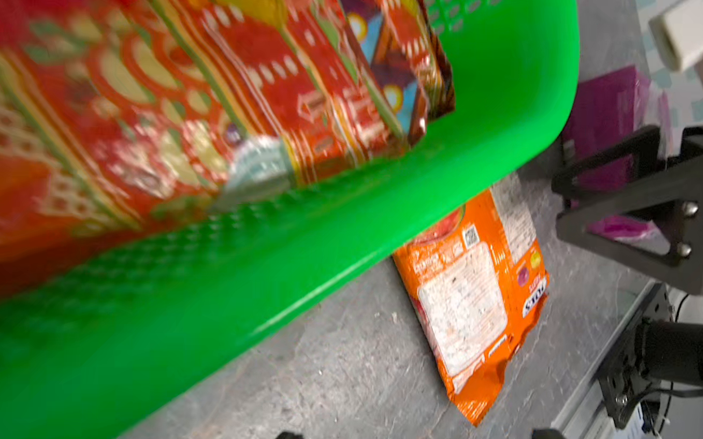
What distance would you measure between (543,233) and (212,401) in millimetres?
272

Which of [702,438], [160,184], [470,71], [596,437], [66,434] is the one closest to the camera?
[66,434]

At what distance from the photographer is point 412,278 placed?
0.20m

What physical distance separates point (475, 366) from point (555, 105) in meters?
0.16

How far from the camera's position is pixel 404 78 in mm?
144

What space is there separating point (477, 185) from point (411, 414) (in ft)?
0.49

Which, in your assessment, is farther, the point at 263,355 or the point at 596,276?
the point at 596,276

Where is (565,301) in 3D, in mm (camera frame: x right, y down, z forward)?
(199, 71, 302)

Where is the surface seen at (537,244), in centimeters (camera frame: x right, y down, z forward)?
(15.0, 1.8, 26.8)

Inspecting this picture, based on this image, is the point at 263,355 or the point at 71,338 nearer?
the point at 71,338

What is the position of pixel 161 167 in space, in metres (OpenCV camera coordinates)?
(-0.048, -0.012, 0.106)

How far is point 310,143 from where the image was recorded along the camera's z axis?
123mm

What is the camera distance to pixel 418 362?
215mm

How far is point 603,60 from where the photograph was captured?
0.39 m

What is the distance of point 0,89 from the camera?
3.65 inches

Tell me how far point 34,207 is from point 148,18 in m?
0.05

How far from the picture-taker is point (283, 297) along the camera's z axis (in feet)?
0.27

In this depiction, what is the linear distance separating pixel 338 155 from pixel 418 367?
14.4 centimetres

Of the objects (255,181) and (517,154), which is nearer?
(255,181)

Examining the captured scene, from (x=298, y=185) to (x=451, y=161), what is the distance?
53mm

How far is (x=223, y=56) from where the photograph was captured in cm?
11.6

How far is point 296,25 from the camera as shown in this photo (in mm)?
130

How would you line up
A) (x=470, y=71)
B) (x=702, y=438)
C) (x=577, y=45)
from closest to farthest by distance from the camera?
(x=577, y=45)
(x=470, y=71)
(x=702, y=438)
